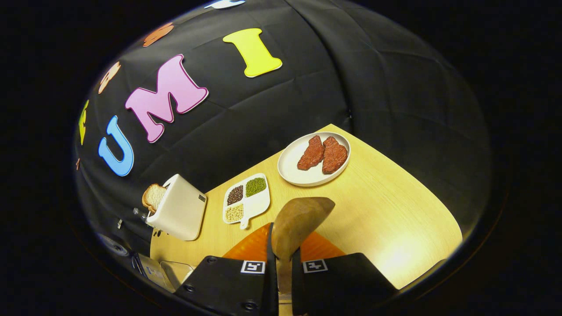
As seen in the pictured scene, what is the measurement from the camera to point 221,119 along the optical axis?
0.50 m

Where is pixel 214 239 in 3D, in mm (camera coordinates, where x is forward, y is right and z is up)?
(300, -190, -249)

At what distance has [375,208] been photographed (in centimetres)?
20.0

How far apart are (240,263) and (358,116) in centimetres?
81.9

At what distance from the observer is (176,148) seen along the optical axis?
1.551 feet

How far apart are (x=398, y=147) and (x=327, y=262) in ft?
2.70

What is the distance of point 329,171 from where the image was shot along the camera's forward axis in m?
0.30

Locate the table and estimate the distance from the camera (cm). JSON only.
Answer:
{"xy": [387, 211], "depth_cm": 18.3}

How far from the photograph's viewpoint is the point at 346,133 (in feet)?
1.31

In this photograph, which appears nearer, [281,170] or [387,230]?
[387,230]

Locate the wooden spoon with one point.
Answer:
[296,224]

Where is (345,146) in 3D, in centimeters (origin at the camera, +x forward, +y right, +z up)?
(33.1, 16.0, 4.2)

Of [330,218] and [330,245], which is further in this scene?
[330,218]

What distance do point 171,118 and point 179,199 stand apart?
36.1cm

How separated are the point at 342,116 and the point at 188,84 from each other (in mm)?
774

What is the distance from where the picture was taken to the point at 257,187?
0.39m

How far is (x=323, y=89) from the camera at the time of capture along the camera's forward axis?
0.58 metres

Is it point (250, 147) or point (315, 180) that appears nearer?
point (315, 180)

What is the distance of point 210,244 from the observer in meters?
0.29
